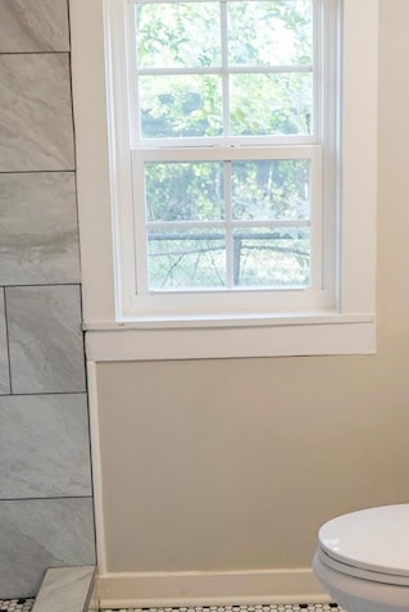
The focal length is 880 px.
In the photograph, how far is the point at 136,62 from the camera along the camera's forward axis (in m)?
2.52

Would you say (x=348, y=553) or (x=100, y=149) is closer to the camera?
(x=348, y=553)

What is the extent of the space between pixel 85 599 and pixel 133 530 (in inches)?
10.3

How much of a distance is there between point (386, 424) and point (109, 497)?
855 mm

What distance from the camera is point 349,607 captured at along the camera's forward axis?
1951 millimetres

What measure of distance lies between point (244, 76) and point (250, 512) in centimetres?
128

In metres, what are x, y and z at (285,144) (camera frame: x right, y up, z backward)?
(0.23, 0.46, -2.54)

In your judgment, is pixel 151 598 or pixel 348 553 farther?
pixel 151 598

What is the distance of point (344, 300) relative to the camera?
251 cm

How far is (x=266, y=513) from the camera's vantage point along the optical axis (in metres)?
2.64

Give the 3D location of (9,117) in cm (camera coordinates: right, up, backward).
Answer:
(-53, 51, -244)

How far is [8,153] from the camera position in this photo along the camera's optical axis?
2459 millimetres

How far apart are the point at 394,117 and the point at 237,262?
23.7 inches

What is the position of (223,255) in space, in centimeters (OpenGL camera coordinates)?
(6, 15, -259)

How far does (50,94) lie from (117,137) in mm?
213

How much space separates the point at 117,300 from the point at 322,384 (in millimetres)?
642

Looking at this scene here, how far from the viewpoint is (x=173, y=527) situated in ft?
8.68

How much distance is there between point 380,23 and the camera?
239 centimetres

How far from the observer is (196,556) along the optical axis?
266 centimetres

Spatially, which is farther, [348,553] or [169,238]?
[169,238]

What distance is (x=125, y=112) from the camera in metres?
2.51
